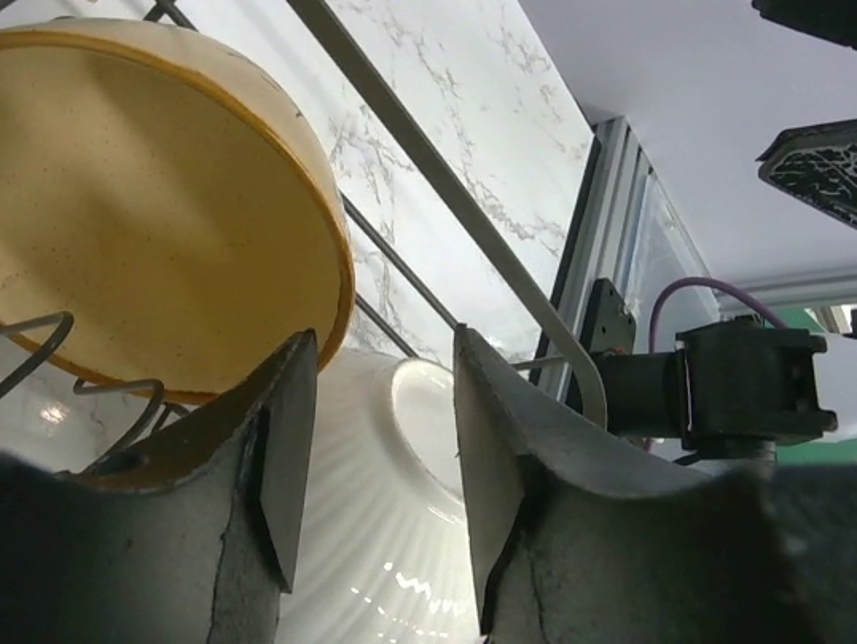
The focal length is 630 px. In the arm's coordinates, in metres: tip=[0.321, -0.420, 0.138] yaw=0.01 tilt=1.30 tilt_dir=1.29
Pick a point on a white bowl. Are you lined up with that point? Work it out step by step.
White bowl: pixel (383, 571)
Spot straight below the gripper: (340, 349)
Gap right in the picture ≈ 0.019 m
Gap up in the picture ≈ -0.055 m
Picture right, in the arm's axes = (cos(yaw), sin(yaw)) = (cos(0.01), sin(0.01)) = (1.000, 0.010)
Picture up, in the arm's axes = (-sin(yaw), cos(yaw)) = (-0.010, 1.000)
Move = gap right × picture right + gap up × picture up = 0.019 × (1.000, 0.010) + (-0.055) × (-0.010, 1.000) = (0.020, -0.055) m
New position = tip + move = (0.321, -0.420) + (0.020, -0.055) = (0.341, -0.475) m
Distance to move = √(0.020² + (-0.055)²) = 0.059 m
Lined up (within 0.02 m)? 0.059 ≥ 0.02, so no
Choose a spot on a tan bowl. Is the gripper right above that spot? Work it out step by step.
Tan bowl: pixel (113, 172)
Spot straight below the gripper: (340, 349)
Gap right in the picture ≈ -0.048 m
Gap up in the picture ≈ 0.048 m
Picture right, in the arm's axes = (cos(yaw), sin(yaw)) = (cos(0.01), sin(0.01)) = (1.000, 0.010)
Picture up, in the arm's axes = (-sin(yaw), cos(yaw)) = (-0.010, 1.000)
Move = gap right × picture right + gap up × picture up = -0.048 × (1.000, 0.010) + 0.048 × (-0.010, 1.000) = (-0.048, 0.048) m
New position = tip + move = (0.321, -0.420) + (-0.048, 0.048) = (0.273, -0.372) m
Distance to move = √((-0.048)² + 0.048²) = 0.068 m
Lined up (within 0.02 m)? 0.068 ≥ 0.02, so no
